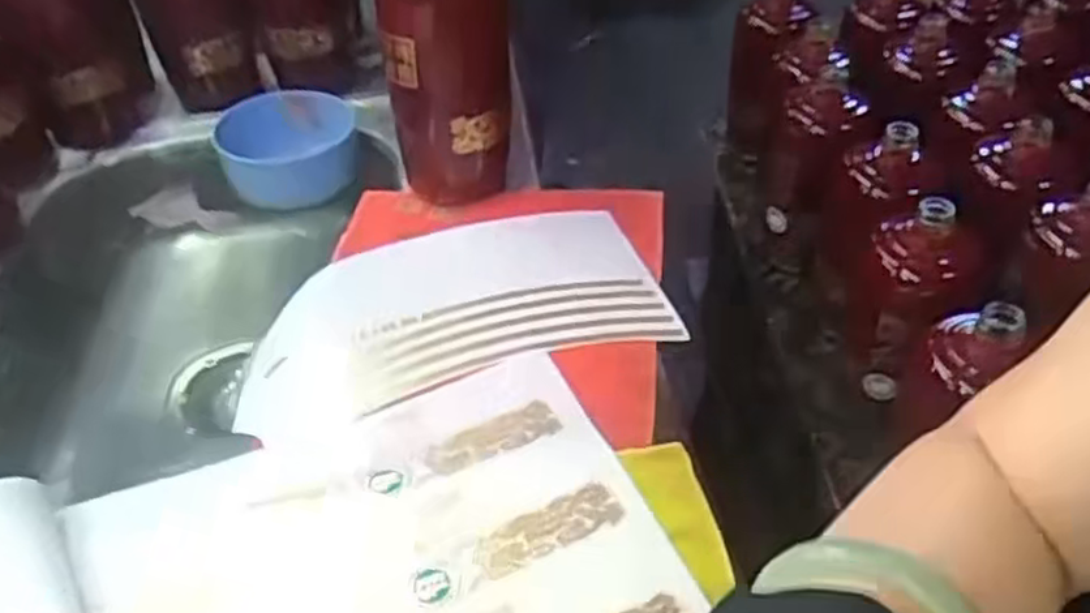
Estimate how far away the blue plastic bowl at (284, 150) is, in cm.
73.3
